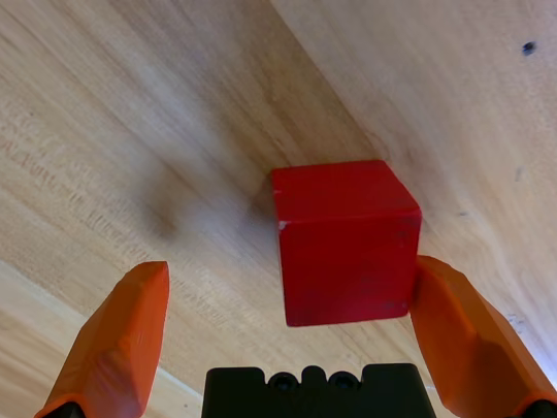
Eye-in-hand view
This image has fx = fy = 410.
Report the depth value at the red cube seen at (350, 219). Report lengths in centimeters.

about 10.5 centimeters

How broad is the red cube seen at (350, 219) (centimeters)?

about 3.7 centimeters

